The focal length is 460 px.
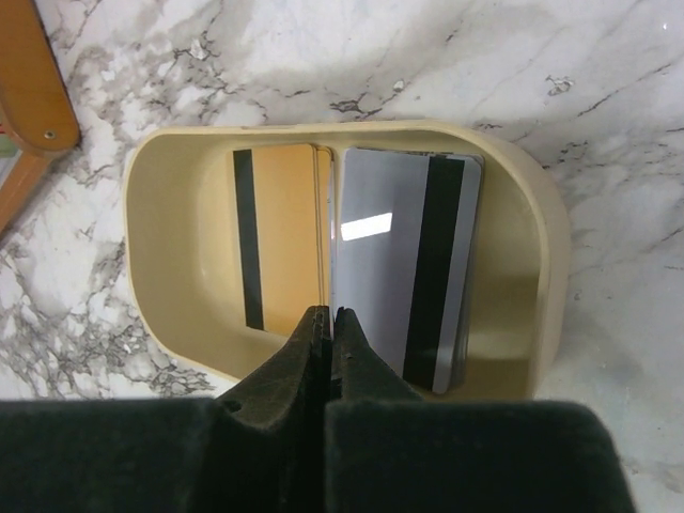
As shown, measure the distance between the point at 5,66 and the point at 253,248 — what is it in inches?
8.67

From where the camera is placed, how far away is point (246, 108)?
223mm

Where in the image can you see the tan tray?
(526, 214)

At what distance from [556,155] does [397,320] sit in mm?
79

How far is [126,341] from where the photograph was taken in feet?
1.063

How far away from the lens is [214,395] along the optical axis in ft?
0.896

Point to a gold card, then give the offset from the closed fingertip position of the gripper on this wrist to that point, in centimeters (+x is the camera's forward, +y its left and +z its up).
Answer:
[285,235], offset (5.8, 2.3, 2.9)

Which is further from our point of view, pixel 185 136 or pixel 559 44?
pixel 185 136

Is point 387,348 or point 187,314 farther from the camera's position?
point 187,314

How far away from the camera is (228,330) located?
231 millimetres

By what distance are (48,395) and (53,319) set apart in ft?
0.277

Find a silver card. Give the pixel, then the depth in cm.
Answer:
(387,246), 17.2 cm

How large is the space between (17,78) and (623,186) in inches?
13.61

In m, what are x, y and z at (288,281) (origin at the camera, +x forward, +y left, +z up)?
(0.210, 0.024, -0.011)

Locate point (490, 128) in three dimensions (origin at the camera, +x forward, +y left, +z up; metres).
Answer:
(0.158, -0.051, 0.044)

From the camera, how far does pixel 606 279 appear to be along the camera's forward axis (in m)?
0.143

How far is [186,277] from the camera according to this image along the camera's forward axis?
236 millimetres

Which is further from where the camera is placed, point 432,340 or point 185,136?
point 185,136

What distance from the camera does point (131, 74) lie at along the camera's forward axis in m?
0.273

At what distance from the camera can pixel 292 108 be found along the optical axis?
20.7 cm
